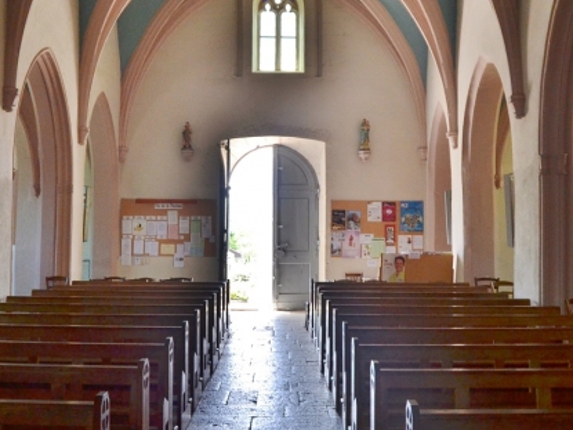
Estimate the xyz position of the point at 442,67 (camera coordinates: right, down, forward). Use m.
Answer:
(2.50, -2.37, 13.94)

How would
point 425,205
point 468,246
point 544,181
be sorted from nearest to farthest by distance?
point 544,181 < point 468,246 < point 425,205

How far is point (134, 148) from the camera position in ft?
57.4

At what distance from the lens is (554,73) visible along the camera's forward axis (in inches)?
366

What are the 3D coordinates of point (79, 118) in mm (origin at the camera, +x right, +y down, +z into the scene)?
(-3315, -1547, 13790)

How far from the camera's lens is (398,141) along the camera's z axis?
17.5 m

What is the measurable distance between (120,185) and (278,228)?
132 inches

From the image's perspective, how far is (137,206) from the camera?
17.4 meters

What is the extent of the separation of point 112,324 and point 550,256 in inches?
196

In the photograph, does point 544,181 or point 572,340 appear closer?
point 572,340

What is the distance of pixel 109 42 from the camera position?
1598 cm

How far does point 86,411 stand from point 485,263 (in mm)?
11269

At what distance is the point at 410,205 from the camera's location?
17.4 meters

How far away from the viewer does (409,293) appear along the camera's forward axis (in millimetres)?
9526

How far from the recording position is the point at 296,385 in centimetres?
847

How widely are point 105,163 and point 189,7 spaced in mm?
3558

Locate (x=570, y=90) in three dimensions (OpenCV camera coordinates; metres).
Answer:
(3.04, -1.33, 9.32)

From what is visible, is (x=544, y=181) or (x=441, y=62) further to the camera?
(x=441, y=62)

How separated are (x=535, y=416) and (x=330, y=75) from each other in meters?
14.8

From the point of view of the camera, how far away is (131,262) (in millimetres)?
17458

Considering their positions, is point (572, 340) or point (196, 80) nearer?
point (572, 340)

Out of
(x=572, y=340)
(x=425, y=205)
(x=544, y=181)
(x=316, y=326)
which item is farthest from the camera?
(x=425, y=205)

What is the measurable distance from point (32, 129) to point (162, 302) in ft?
24.2
